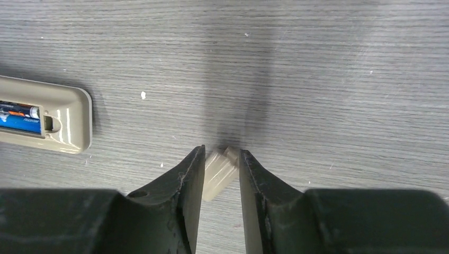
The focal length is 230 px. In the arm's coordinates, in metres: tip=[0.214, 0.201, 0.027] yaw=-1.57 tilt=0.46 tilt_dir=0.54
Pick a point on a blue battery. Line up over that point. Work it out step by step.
Blue battery: at (14, 121)
Going straight down, the gripper lands at: (227, 140)
Error right in the picture ≈ -0.150 m
Error up in the picture ≈ 0.012 m
Picture right, in the arm's axes = (cos(yaw), sin(yaw)) = (cos(-1.57), sin(-1.57)) = (0.001, -1.000)
Picture up, in the arm's axes = (-sin(yaw), cos(yaw)) = (1.000, 0.001)
Move = error right × picture right + error up × picture up = -0.150 × (0.001, -1.000) + 0.012 × (1.000, 0.001) = (0.012, 0.150) m
Target = tip + move = (0.214, 0.201) + (0.012, 0.150) = (0.226, 0.351) m
Length of the move = √(0.012² + 0.150²) = 0.150 m
Lined up to begin with (within 0.02 m)? 0.150 ≥ 0.02, so no
